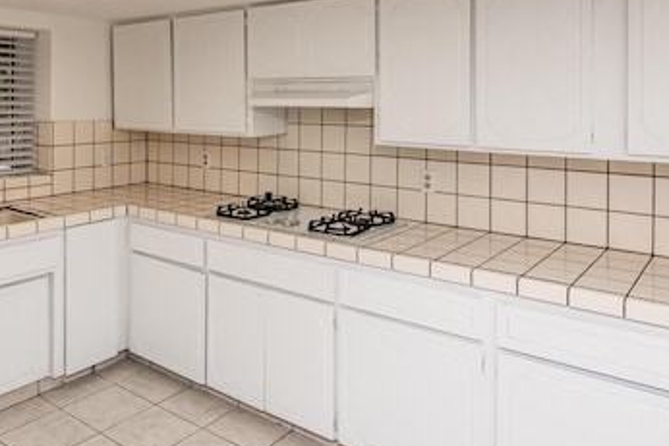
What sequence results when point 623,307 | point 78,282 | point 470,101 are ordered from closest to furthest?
point 623,307
point 470,101
point 78,282

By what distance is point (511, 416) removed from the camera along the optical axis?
7.52ft

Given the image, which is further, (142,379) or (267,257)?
(142,379)

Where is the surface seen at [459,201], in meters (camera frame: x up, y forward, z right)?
(0.10, 2.95, 0.55)

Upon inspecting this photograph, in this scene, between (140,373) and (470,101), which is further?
(140,373)

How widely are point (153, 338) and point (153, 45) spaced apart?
1669mm

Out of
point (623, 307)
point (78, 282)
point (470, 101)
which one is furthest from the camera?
point (78, 282)

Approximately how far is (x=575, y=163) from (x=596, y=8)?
64cm

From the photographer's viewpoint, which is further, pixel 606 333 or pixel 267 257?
pixel 267 257

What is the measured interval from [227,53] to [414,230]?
1326 millimetres

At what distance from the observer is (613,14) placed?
2255 mm

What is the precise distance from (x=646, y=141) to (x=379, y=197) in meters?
1.23

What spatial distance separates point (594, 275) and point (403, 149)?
3.54 feet

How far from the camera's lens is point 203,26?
325cm

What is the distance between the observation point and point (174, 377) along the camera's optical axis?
132 inches

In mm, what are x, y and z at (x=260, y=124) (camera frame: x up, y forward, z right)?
(516, 3235, -393)

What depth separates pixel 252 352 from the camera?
2.94 meters

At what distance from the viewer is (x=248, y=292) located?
291 cm

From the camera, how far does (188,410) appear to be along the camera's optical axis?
306 cm

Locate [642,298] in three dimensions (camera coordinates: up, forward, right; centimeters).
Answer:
(-22, 205, 90)

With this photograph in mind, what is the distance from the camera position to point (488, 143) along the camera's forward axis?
254 centimetres

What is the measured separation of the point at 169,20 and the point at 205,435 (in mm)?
2203

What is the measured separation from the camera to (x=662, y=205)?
253 cm
